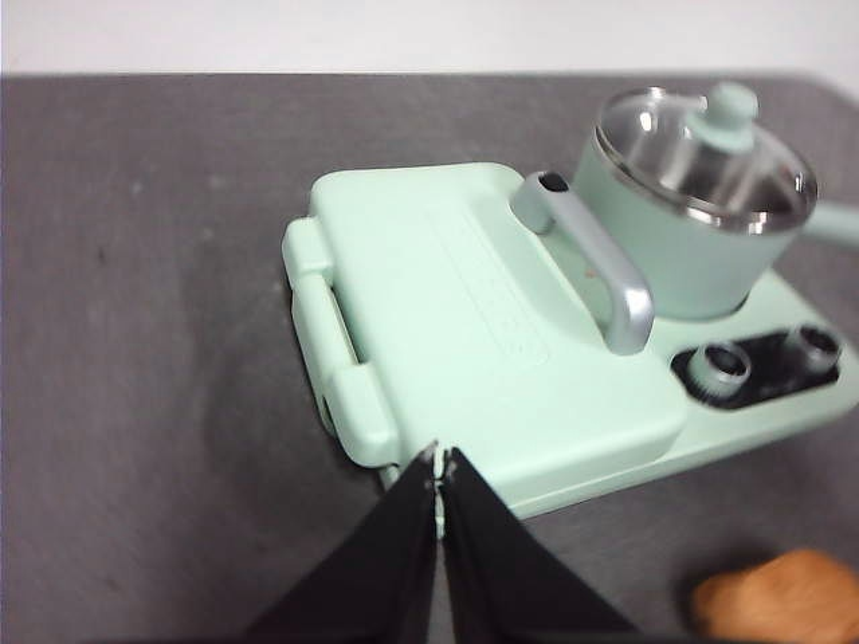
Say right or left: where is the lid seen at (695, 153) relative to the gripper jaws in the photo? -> right
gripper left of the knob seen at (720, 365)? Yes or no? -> yes
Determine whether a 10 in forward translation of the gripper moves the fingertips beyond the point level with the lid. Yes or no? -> no
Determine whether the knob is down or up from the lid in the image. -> down
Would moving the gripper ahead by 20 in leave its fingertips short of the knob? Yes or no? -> no
